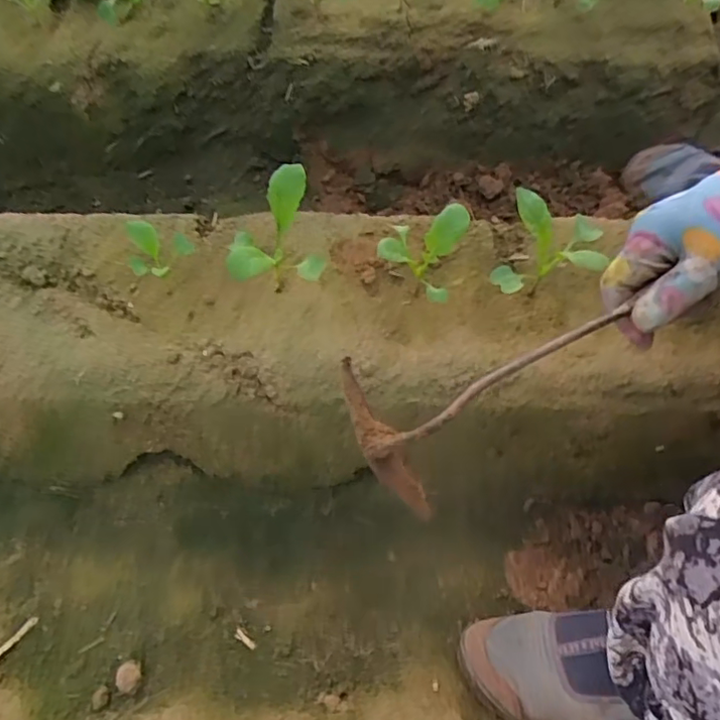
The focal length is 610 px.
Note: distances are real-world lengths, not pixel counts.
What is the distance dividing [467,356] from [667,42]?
557mm

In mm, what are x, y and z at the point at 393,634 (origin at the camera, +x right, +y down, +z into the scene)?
(33, 265, 581)

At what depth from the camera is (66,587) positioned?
62.5 centimetres

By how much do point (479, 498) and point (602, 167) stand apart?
48.9cm

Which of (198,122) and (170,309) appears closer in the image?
(170,309)

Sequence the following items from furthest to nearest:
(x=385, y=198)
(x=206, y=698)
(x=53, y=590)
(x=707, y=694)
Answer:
1. (x=385, y=198)
2. (x=53, y=590)
3. (x=206, y=698)
4. (x=707, y=694)

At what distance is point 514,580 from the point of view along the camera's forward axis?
601 mm

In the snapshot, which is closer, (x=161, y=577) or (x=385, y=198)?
(x=161, y=577)

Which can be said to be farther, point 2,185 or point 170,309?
point 2,185

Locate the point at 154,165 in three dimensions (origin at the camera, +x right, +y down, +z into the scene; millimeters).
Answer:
(-298, -282, 902)

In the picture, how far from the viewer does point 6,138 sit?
2.958 feet

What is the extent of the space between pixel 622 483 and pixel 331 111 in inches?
23.83

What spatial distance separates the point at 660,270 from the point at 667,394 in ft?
0.741

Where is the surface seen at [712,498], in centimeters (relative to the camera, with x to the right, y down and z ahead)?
(13.6, 5.3, 23.0)

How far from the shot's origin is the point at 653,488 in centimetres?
64.1

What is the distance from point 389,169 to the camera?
0.849 meters

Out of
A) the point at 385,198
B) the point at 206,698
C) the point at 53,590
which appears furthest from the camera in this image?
the point at 385,198

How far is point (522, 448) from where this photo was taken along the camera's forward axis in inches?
24.14

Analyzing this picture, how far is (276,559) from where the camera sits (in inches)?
25.11

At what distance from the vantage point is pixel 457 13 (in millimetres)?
837

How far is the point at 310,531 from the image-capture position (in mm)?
653

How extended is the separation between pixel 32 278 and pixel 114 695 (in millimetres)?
431

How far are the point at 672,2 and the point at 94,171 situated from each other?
83.9cm
